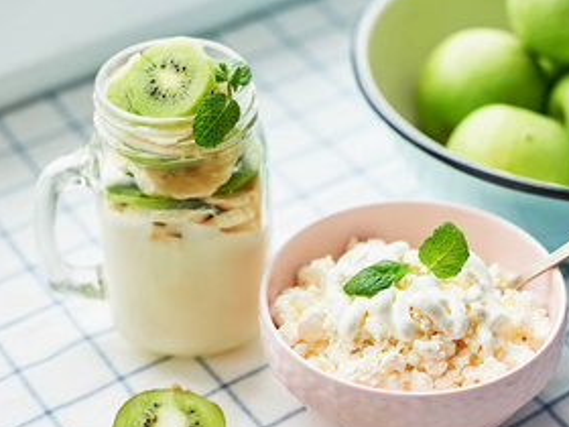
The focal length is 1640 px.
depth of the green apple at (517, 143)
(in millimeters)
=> ~720 mm
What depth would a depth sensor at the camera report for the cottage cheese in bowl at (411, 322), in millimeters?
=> ~628 mm
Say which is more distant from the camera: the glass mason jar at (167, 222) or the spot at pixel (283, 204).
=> The spot at pixel (283, 204)
